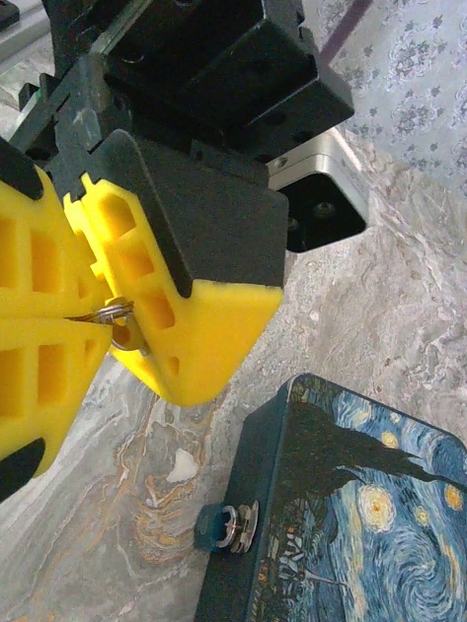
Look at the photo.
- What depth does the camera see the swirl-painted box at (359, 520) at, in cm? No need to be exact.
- 19 centimetres
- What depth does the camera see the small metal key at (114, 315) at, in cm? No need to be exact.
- 9 centimetres
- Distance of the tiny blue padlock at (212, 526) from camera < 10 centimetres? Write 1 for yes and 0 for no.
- 0
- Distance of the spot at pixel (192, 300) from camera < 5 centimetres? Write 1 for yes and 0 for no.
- 0
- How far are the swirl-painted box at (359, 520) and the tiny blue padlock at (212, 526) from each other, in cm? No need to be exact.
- 8 centimetres
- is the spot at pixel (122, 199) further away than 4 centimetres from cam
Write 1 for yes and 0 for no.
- 1
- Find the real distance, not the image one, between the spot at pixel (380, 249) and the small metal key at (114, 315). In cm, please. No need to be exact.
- 41 centimetres
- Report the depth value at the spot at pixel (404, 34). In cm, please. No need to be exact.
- 52 centimetres
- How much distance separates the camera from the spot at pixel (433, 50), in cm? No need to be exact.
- 52 centimetres
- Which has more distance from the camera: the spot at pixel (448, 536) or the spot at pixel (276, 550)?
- the spot at pixel (448, 536)
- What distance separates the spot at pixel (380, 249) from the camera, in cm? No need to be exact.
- 44 centimetres
